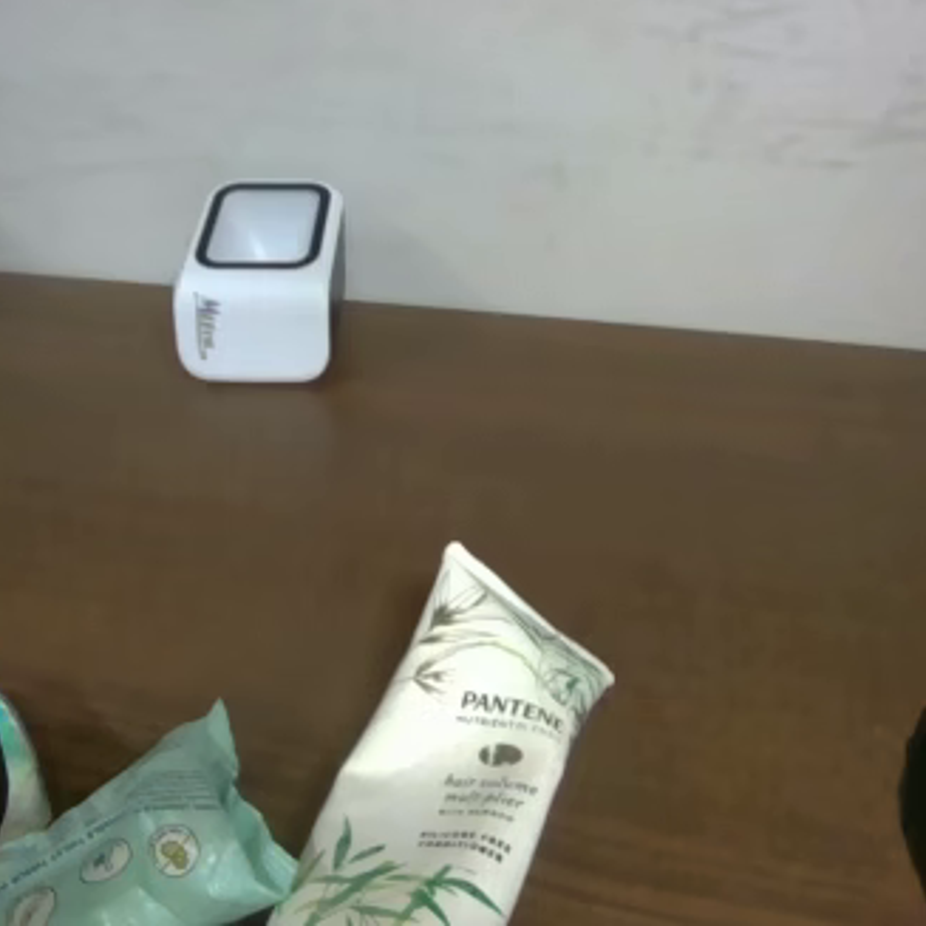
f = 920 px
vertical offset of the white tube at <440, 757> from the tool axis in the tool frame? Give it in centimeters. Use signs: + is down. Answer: 13.0
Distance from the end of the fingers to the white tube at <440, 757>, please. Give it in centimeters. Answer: 18.3
